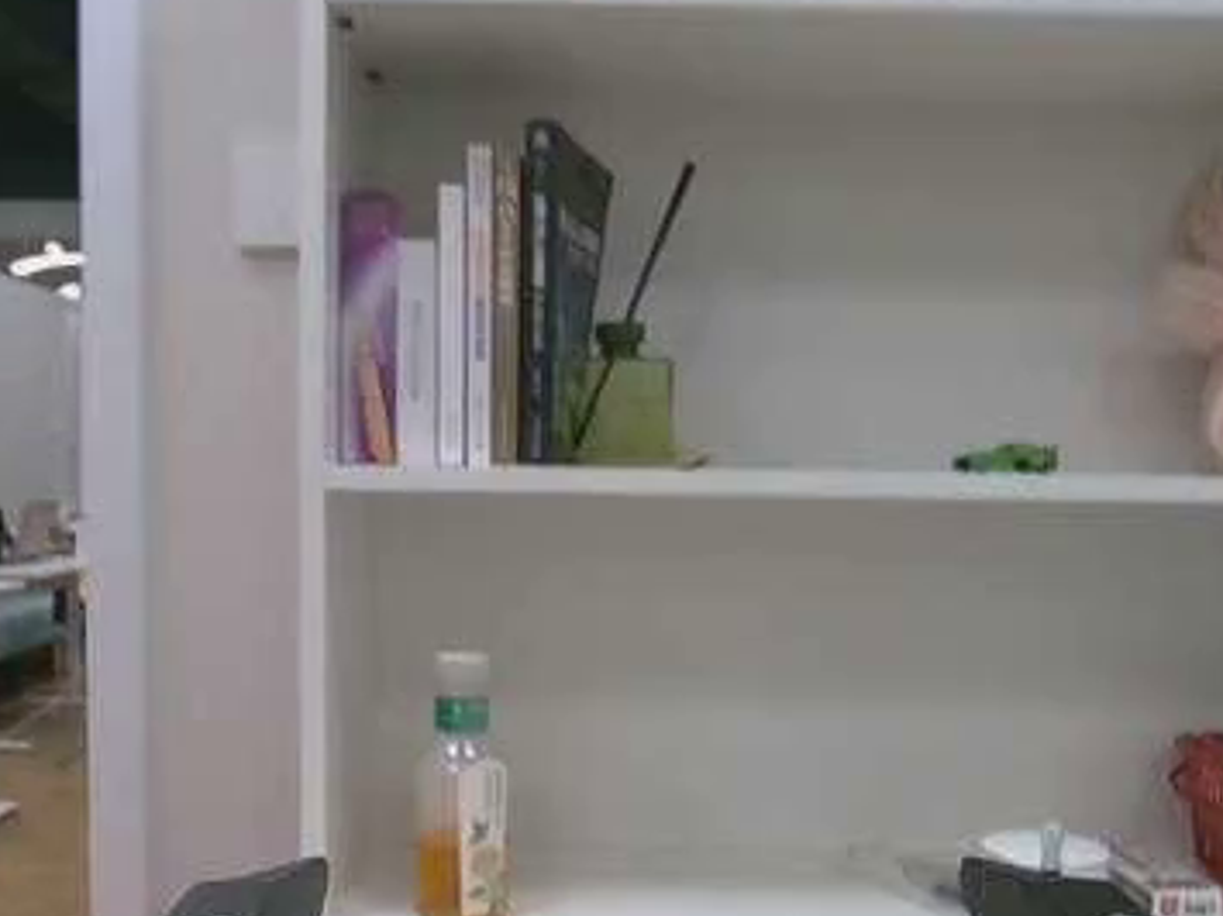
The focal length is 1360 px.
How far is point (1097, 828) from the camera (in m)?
1.241
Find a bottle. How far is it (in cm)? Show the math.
Location: (459, 779)
Edge pixels: (418, 790), (504, 790)
Apparent size = 504 - 418 = 86 px
Physical size ≈ 6.4 cm
Depth = focal length · physical size / apparent size = 1360 · 6.4 / 86 = 101.2 cm
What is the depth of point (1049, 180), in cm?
119.8
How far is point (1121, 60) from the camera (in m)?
1.061
